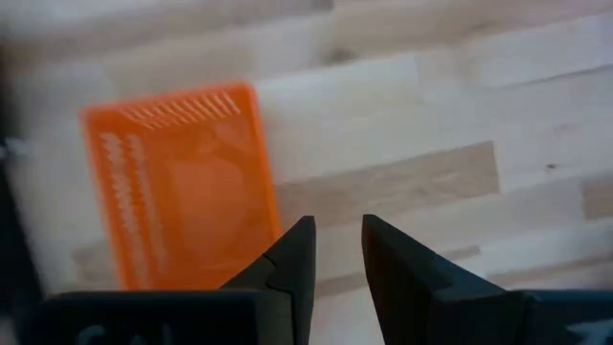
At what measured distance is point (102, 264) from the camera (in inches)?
10.22

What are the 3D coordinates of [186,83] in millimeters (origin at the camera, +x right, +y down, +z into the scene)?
(-100, -75, 251)

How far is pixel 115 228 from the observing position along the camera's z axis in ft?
0.82

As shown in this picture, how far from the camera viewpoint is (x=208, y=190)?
25.5cm

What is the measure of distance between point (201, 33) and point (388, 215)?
8.54 inches

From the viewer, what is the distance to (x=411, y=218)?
272mm

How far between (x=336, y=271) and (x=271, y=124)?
13.9 cm

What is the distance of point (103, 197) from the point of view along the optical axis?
0.25m

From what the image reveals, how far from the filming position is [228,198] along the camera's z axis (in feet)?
0.84

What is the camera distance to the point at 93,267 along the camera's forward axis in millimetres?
259

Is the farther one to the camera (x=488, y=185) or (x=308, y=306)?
(x=488, y=185)

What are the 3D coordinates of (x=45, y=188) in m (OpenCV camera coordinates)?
(-0.217, 0.010, 0.252)

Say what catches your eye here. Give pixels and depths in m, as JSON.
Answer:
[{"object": "orange basket", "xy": [182, 182], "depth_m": 0.253}]

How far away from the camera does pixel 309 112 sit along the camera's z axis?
0.26 metres

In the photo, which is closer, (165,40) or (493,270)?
(165,40)

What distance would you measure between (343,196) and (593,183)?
0.749ft

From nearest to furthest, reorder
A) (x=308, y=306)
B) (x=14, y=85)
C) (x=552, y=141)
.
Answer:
(x=308, y=306), (x=14, y=85), (x=552, y=141)

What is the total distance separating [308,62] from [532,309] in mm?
247
